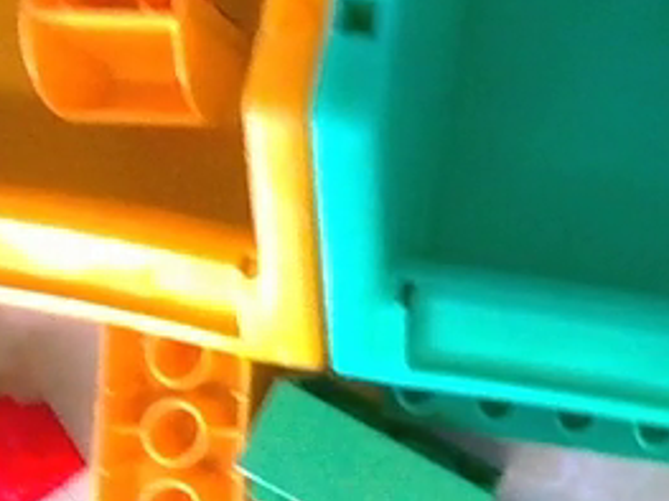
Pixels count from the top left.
### Determine whether the green bin at [644, 362] is located at a distance greater than 100 mm from the camera. (Y/N)
Y

### Relative to point [492, 370], how far back does the long orange brick at [174, 425] sit?
31 mm

### Looking at this photo, what's the depth of point [115, 19]?
198 mm

### If you measured from the camera, would point [306, 67] or point [337, 329] be closer?
point [306, 67]

### Find how much deeper point [632, 199] is than point [593, 319] in this image.
40 mm

### I'd like to know the distance between the green bin at [644, 362] and the long orange brick at [174, 425].
99 mm

### Say the depth of point [627, 242].
213 mm

### how far between point [337, 329] and point [492, 370]
30 mm

